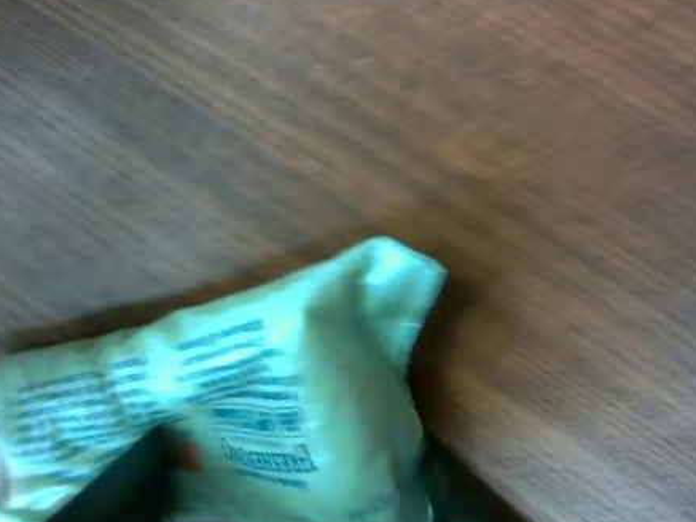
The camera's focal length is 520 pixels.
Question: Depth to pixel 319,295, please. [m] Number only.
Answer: 0.08

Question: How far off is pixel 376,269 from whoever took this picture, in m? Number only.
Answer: 0.08

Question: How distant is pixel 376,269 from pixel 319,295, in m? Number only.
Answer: 0.01

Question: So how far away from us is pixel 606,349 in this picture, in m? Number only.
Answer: 0.08

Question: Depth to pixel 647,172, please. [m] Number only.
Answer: 0.07

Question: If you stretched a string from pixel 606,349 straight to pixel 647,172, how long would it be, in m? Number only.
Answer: 0.03

